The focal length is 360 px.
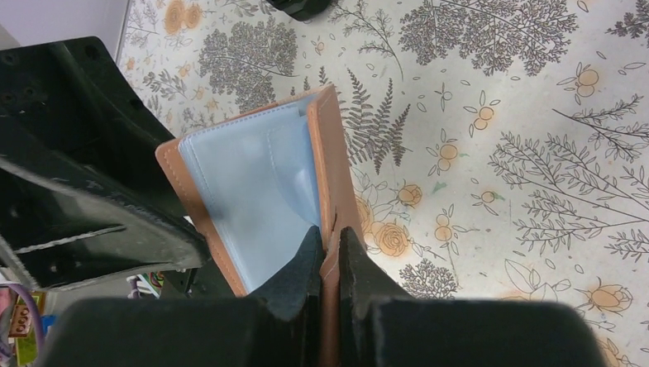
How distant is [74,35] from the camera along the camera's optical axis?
580 millimetres

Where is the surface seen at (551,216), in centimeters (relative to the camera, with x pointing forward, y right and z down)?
(22.4, 14.6, 2.2)

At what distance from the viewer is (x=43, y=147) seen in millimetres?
146

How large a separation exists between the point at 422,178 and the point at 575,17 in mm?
140

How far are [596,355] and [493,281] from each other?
239 millimetres

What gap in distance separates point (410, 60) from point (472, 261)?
0.16 meters

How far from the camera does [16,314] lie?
705 millimetres

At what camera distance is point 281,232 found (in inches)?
6.28

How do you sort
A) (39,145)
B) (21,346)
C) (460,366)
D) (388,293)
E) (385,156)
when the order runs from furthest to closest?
(21,346) > (385,156) > (39,145) > (388,293) > (460,366)

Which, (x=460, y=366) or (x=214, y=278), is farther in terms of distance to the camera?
(x=214, y=278)

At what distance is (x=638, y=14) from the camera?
0.657 ft

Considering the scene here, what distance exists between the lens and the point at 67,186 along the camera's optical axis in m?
0.14

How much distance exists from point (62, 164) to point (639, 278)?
298mm

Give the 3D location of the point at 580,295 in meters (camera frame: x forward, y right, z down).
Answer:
(0.214, 0.159, 0.069)

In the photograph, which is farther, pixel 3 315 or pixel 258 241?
pixel 3 315

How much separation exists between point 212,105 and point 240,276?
295mm

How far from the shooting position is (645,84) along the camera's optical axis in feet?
0.65

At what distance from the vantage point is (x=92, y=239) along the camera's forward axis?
0.534 ft

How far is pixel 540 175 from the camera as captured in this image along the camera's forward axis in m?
0.23

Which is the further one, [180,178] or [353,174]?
[353,174]

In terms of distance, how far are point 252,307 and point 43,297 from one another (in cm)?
91.9

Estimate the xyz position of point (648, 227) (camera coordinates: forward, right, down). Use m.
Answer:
(0.196, 0.185, 0.025)

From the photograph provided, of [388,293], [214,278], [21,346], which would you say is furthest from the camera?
[21,346]
